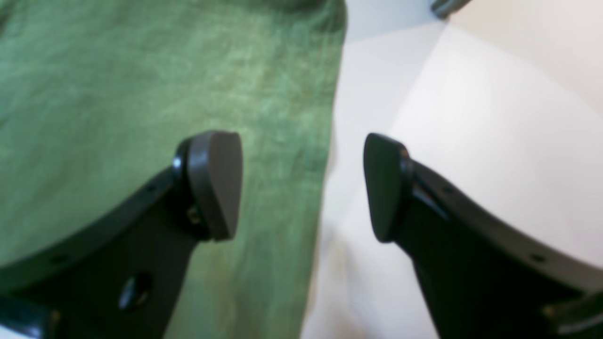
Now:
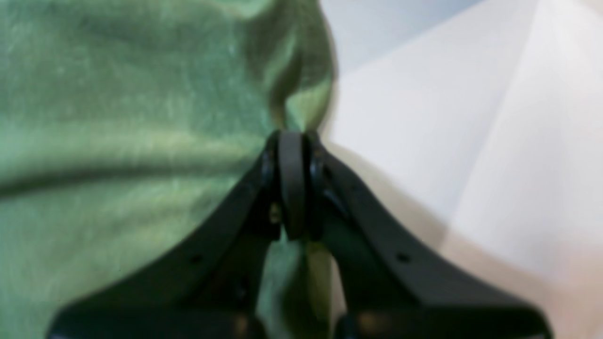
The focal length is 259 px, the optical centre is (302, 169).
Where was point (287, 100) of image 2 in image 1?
[322, 54]
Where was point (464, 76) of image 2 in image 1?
[405, 65]
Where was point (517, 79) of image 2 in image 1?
[428, 72]
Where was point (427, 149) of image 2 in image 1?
[385, 95]
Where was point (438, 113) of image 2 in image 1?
[392, 79]
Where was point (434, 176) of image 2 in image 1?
[387, 108]
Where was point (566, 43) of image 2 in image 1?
[451, 62]
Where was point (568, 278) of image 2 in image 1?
[443, 171]
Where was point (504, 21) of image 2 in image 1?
[425, 44]
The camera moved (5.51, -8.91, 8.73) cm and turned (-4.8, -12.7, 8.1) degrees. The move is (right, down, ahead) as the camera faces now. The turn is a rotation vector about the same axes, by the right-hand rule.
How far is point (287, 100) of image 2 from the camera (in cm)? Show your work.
Same point in image 1: (322, 54)
Lens distortion: small
Without the rotation = (322, 54) rotated by (4.8, 12.7, -8.1) degrees = (364, 16)
Disparity in y = 16 - 100 = -84 px
Pixels from centre = 16 - 169 = -153 px
Depth = (focal length * move down - pixels from centre * move ahead) / disparity = (259 * (-8.91) - (-153) * 8.73) / (-84) = (-2307.69 - (-1335.69)) / (-84) = -972 / (-84) = 11.6 cm
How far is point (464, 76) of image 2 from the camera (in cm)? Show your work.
Same point in image 1: (405, 65)
Lens distortion: small
Without the rotation = (405, 65) rotated by (4.8, 12.7, -8.1) degrees = (465, 4)
Disparity in y = 4 - 76 = -72 px
Pixels from centre = 4 - 169 = -165 px
Depth = (focal length * move down - pixels from centre * move ahead) / disparity = (259 * (-8.91) - (-165) * 8.73) / (-72) = (-2307.69 - (-1440.45)) / (-72) = -867.24 / (-72) = 12.0 cm
